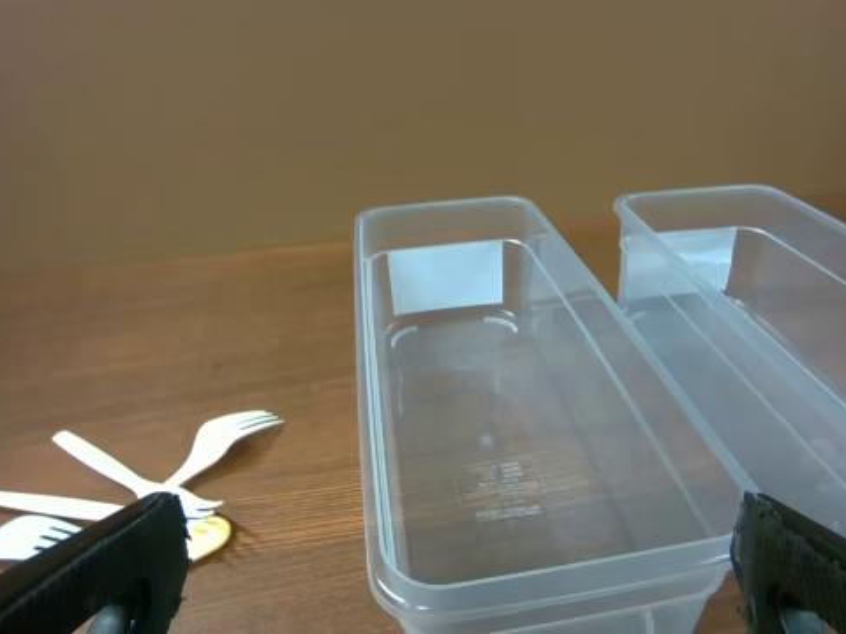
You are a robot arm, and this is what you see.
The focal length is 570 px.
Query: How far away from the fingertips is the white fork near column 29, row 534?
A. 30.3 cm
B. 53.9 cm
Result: A. 30.3 cm
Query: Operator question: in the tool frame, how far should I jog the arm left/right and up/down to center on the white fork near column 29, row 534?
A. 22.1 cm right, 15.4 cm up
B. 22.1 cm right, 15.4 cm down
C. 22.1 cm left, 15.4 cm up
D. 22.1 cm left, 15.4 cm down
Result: D. 22.1 cm left, 15.4 cm down
